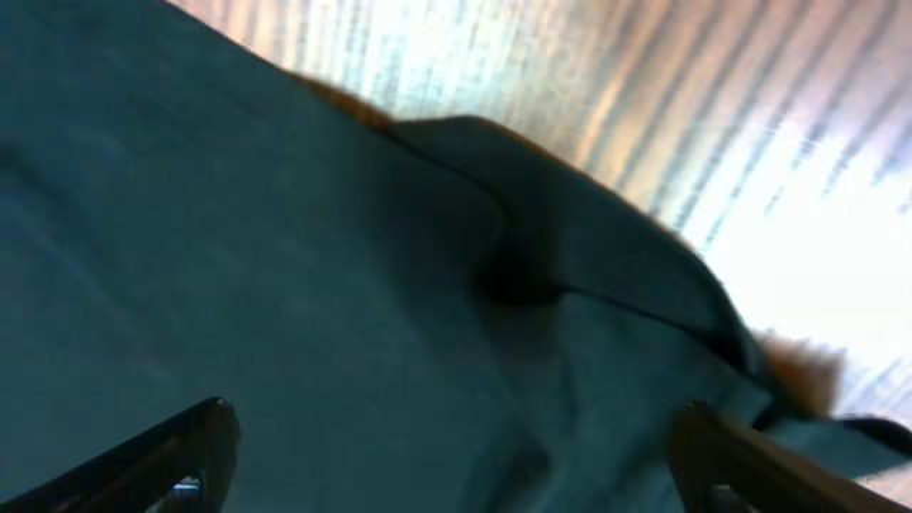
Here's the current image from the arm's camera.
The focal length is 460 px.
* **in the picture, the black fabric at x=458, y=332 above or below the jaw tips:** above
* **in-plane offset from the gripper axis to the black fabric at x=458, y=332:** 2 millimeters to the right, 22 millimeters down
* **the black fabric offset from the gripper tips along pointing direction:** 66 millimeters
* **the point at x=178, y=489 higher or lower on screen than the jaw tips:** lower
